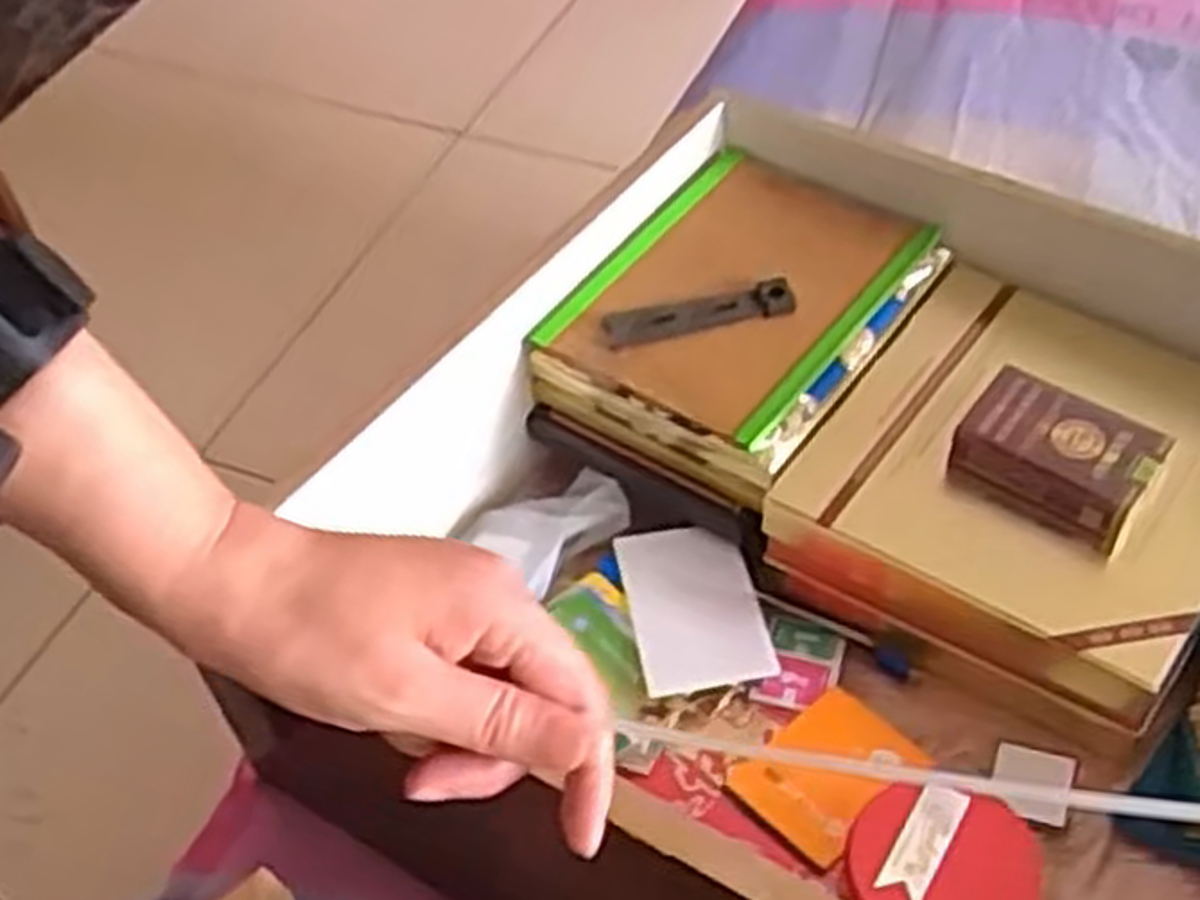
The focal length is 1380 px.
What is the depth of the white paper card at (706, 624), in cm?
65.0
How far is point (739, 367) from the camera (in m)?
0.671
